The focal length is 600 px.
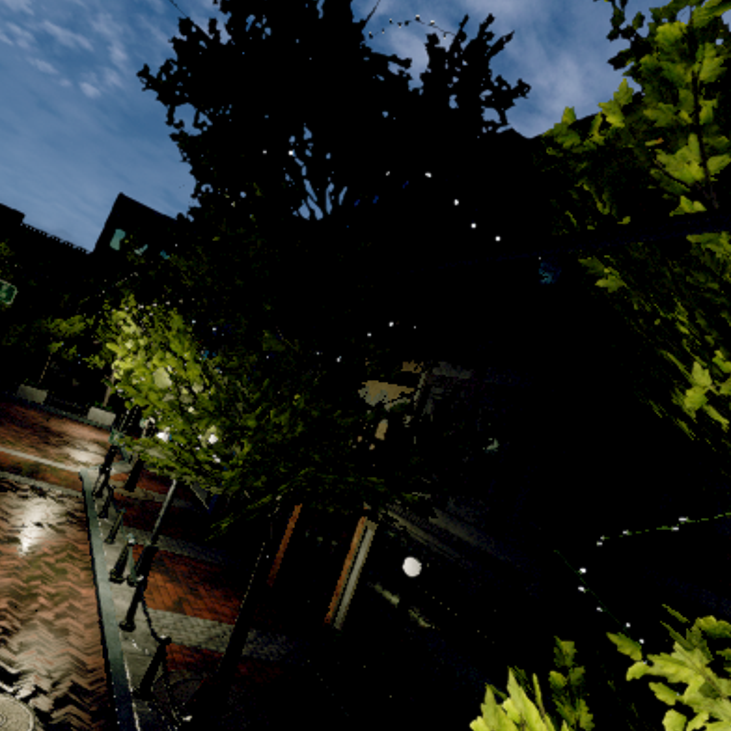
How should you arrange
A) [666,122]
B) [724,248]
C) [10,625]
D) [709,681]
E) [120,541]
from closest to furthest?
1. [709,681]
2. [724,248]
3. [666,122]
4. [10,625]
5. [120,541]

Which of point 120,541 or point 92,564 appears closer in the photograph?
point 92,564

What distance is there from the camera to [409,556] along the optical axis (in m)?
11.6

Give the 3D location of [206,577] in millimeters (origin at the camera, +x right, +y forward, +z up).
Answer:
(-3894, 14501, -5061)

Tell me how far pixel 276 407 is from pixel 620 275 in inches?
208

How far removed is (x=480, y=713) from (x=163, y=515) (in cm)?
703

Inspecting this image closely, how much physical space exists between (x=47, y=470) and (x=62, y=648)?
36.5 feet

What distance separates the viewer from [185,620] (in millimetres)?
11588

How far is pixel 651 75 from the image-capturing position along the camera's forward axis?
100 inches

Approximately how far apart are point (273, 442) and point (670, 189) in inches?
218

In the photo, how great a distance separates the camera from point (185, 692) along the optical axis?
9050mm

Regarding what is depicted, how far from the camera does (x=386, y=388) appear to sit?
1499 cm

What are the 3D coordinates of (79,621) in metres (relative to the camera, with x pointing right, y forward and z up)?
(-4.91, 10.18, -4.34)

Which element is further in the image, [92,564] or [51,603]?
[92,564]

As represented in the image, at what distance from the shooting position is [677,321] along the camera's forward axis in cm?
236

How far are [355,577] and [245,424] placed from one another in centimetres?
654

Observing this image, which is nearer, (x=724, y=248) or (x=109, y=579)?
(x=724, y=248)

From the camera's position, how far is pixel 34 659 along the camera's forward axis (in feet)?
28.2

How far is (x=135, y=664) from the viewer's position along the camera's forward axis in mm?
9267

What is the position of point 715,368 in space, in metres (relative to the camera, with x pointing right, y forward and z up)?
(1.35, 2.39, 0.00)

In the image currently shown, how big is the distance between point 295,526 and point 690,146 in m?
14.7

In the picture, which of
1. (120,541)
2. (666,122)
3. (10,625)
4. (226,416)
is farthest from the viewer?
(120,541)

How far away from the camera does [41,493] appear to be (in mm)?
16324
